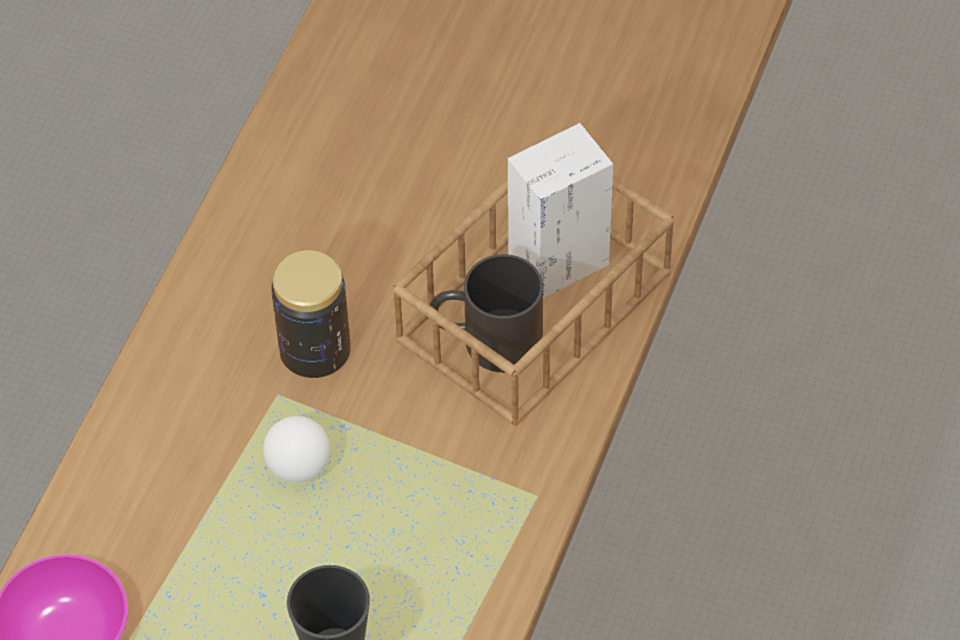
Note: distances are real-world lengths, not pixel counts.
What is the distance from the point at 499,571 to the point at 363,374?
27.2cm

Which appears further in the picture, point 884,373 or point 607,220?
point 884,373

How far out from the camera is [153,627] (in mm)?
2643

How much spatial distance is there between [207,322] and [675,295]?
1145mm

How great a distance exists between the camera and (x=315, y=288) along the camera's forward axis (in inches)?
106.64

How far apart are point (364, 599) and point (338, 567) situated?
39 mm

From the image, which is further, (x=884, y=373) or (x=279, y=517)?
(x=884, y=373)

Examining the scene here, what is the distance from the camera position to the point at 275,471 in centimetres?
270.3

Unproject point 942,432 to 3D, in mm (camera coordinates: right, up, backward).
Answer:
(630, -153, -3710)

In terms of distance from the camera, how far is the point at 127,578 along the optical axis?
2675 mm

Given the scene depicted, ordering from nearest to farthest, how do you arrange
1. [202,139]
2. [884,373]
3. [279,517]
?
[279,517] < [884,373] < [202,139]

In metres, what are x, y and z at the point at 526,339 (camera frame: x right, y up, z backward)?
(0.047, -0.020, -2.771)

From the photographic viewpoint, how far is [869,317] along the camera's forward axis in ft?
12.54

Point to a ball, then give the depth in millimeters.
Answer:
[296, 449], 2685 millimeters

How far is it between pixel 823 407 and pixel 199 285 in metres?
1.16

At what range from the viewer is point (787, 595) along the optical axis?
3569 millimetres

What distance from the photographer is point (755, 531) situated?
11.894 feet

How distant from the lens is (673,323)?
382.0 cm

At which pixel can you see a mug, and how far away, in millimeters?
(501, 306), 2845 millimeters
